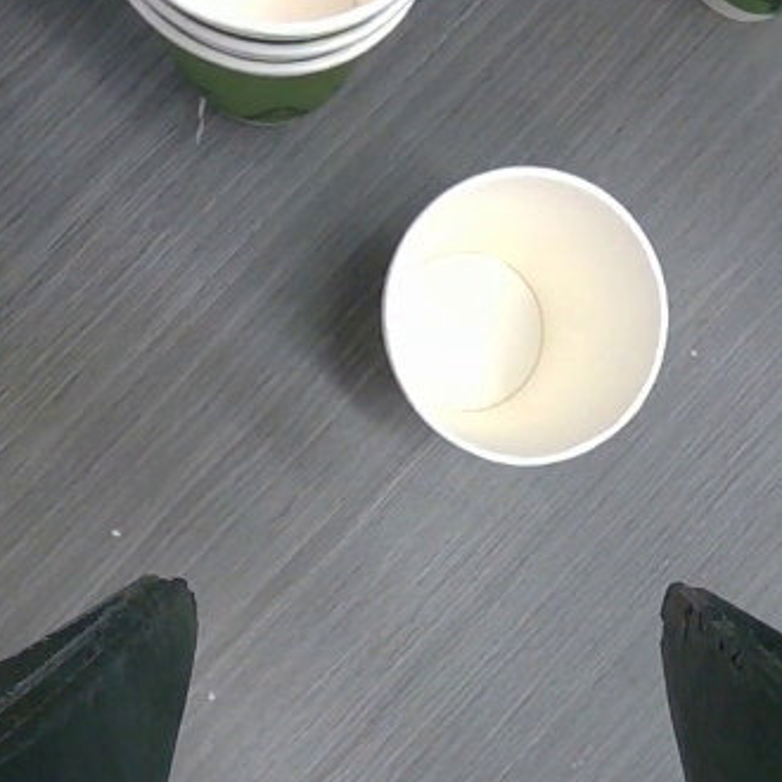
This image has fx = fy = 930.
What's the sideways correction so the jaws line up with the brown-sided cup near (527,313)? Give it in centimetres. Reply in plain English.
The side offset from the fingertips to the brown-sided cup near (527,313) works out to 3.7 cm to the right.
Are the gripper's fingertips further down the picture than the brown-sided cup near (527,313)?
Yes.
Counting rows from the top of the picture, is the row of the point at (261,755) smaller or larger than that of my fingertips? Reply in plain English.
The row number is larger for the point at (261,755).
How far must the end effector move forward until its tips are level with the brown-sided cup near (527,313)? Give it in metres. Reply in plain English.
The remaining forward travel before the fingers are even with the brown-sided cup near (527,313) is 0.202 m.
